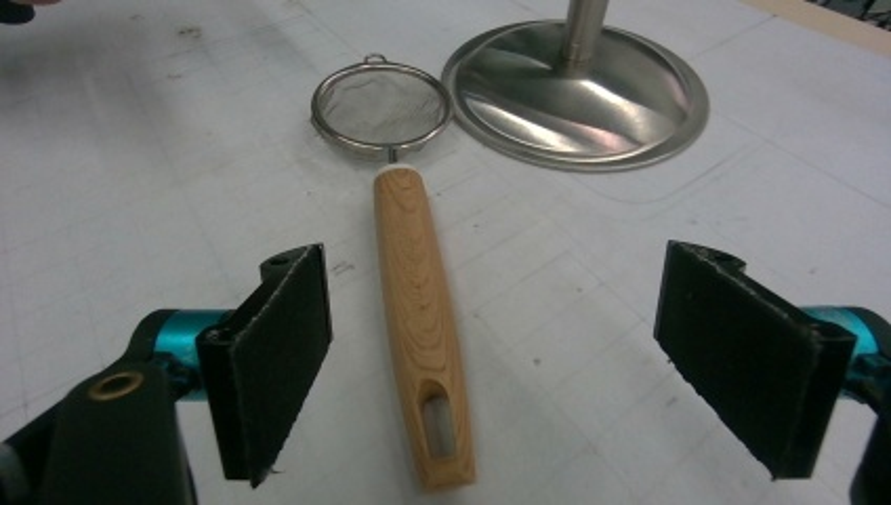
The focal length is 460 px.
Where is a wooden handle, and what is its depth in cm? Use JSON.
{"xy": [425, 348], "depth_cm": 14.6}
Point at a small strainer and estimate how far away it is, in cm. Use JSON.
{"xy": [381, 104], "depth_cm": 25.5}
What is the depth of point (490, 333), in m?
0.167
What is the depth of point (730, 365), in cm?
8.2
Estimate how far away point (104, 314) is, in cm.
17.4
